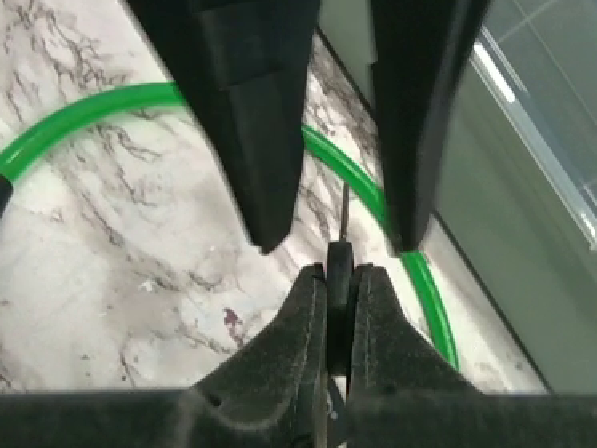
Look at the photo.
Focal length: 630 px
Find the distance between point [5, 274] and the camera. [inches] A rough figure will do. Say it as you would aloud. eleven inches
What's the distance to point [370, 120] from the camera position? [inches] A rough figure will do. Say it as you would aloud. nineteen inches
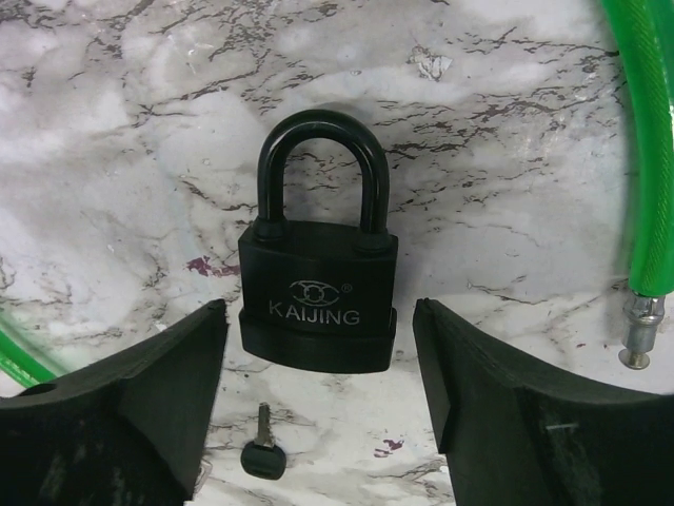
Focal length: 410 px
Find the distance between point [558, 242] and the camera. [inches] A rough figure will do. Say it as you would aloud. six inches
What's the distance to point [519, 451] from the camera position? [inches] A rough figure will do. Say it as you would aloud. three inches
